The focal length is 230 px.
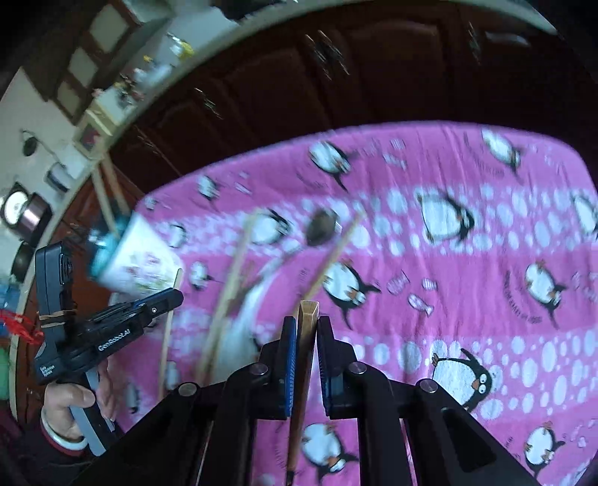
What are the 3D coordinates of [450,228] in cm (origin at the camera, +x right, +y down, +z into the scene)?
(13.2, -3.3, 17.3)

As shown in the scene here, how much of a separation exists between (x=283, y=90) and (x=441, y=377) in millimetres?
742

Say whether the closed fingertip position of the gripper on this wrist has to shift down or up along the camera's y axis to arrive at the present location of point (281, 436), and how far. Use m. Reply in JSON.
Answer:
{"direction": "down", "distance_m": 0.104}

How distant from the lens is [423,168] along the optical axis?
0.185m

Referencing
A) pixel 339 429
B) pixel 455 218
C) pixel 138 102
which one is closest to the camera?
pixel 339 429

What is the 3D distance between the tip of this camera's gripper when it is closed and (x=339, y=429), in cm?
9.1

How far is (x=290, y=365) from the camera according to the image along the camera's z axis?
83mm

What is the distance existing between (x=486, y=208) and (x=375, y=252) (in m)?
0.119

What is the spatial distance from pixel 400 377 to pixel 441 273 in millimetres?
90

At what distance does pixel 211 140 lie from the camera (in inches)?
29.17

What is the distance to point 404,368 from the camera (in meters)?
0.144

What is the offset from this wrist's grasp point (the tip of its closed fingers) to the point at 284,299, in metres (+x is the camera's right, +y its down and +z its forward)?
(-0.017, -0.005, 0.086)

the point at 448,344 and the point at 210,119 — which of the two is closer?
the point at 448,344

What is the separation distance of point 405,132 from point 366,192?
3.19 inches

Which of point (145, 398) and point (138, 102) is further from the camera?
point (138, 102)

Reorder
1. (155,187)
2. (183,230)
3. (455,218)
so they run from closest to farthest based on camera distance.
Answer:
(455,218) → (183,230) → (155,187)

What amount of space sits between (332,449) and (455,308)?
0.144 m

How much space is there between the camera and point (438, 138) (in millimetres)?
174

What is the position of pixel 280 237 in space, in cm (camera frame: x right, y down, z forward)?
(-2.3, -3.2, 25.3)

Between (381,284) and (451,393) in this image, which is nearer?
(451,393)

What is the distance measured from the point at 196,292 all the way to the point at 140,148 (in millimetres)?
976

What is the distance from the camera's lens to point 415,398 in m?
0.065

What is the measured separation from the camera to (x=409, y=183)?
0.636 ft

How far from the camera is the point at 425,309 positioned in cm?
15.9

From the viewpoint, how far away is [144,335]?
0.904ft

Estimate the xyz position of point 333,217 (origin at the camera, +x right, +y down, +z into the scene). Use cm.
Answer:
(3.3, -4.9, 23.0)

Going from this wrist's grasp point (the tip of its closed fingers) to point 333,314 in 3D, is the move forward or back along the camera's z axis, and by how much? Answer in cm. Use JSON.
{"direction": "forward", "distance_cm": 6.0}
